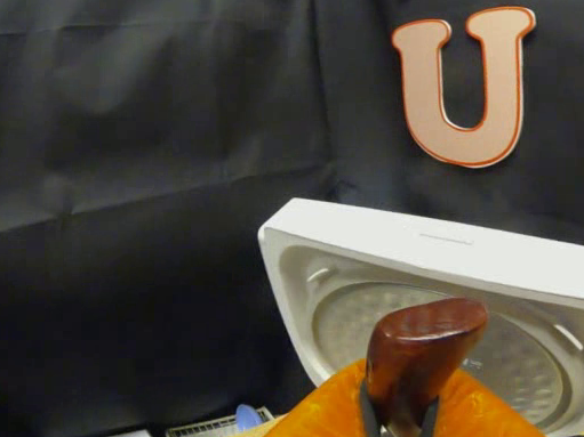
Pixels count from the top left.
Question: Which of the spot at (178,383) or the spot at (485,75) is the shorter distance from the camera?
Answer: the spot at (485,75)

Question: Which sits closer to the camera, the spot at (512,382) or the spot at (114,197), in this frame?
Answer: the spot at (512,382)

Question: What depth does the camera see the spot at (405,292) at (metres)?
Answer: approx. 0.167 m

